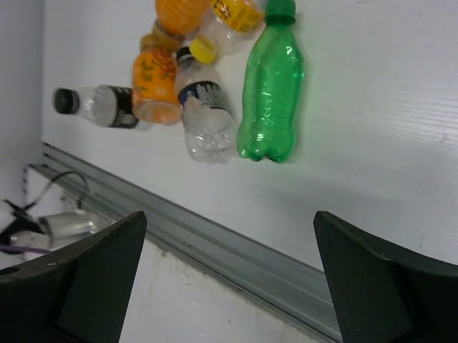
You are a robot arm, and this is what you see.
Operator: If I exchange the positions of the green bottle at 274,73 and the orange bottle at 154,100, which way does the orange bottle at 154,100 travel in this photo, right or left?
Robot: right
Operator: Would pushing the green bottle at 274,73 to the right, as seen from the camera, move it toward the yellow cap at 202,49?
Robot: no
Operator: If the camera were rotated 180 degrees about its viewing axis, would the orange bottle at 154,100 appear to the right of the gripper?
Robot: yes
